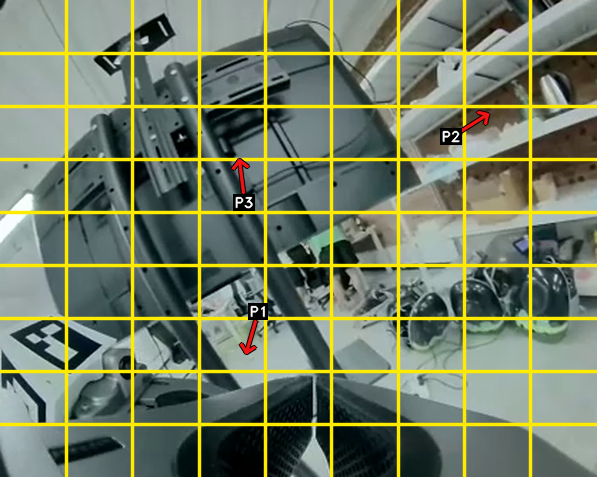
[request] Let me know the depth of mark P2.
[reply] 4.0 ft.
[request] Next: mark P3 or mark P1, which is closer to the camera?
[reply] Mark P3.
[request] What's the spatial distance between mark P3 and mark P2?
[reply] 6.2 ft.
